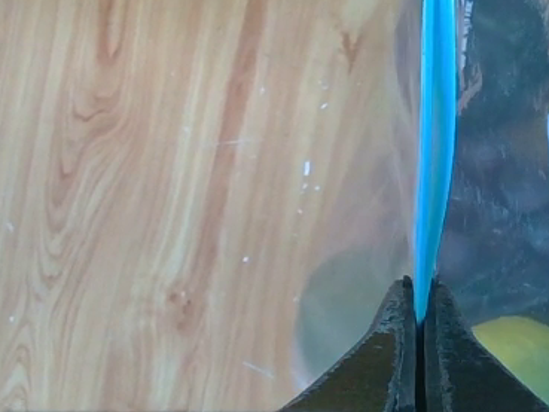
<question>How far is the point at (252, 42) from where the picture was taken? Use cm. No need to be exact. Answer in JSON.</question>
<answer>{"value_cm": 40}</answer>
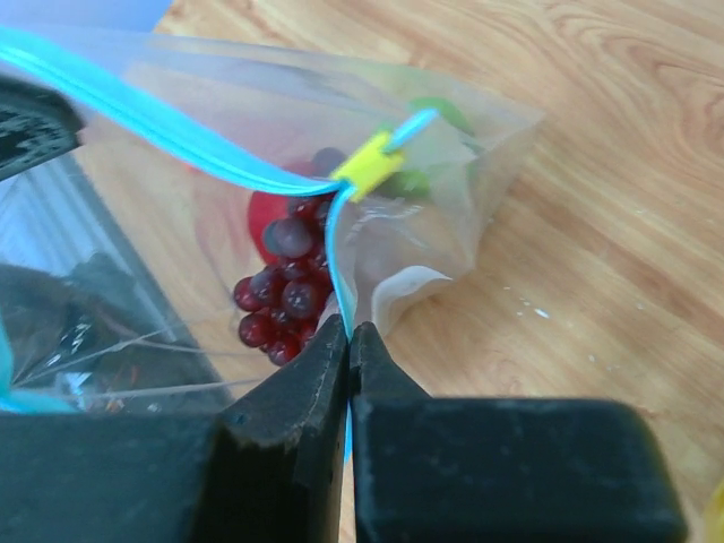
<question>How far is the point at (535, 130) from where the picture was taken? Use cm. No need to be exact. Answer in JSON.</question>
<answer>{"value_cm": 32}</answer>
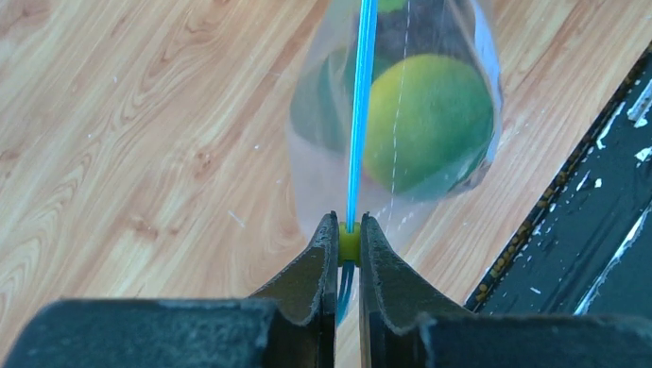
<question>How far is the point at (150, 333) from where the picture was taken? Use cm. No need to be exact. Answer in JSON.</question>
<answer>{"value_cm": 3}</answer>
